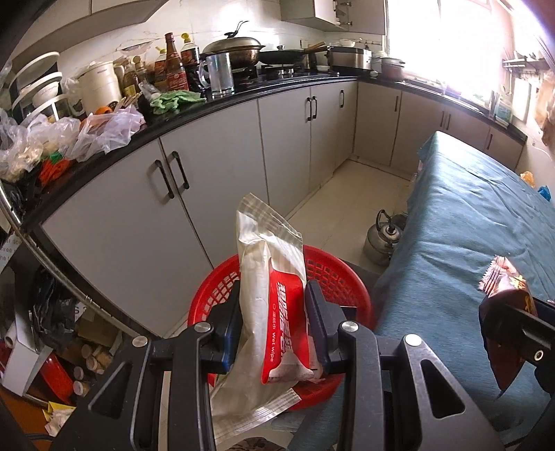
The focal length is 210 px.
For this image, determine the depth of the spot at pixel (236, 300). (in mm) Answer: 93 mm
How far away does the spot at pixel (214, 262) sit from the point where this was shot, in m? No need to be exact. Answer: 0.87 m
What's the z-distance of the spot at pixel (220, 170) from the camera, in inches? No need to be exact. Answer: 27 in
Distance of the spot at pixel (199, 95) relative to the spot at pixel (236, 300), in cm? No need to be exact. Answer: 75 cm
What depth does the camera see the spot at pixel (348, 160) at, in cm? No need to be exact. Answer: 175 cm
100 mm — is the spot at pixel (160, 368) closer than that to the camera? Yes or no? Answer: yes
